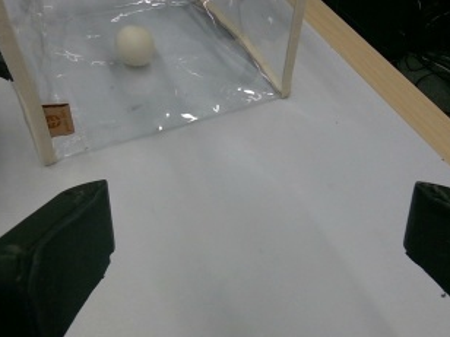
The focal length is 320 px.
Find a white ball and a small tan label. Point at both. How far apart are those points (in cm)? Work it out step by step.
White ball: pixel (135, 38), depth ≈ 31.8 cm
Small tan label: pixel (57, 111), depth ≈ 22.7 cm
Offset in the image plane ≈ 9.5 cm
Depth offset = 31.8 − 22.7 = 9.1 cm
Straight-line distance = √(offset in the image plane² + depth offset²) = √(9.5² + 9.1²) = 13.2 cm
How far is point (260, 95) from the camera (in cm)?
34.6
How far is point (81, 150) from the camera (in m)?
0.27
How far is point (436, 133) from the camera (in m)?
0.39
